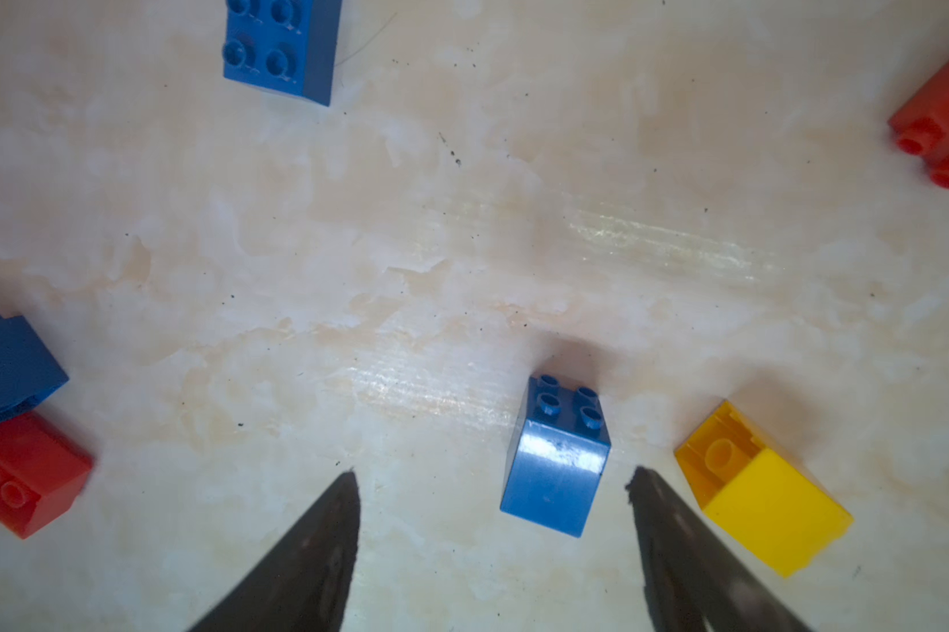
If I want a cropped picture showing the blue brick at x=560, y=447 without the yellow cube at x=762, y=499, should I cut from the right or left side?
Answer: right
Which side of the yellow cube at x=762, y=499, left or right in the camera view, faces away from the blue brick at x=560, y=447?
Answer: right
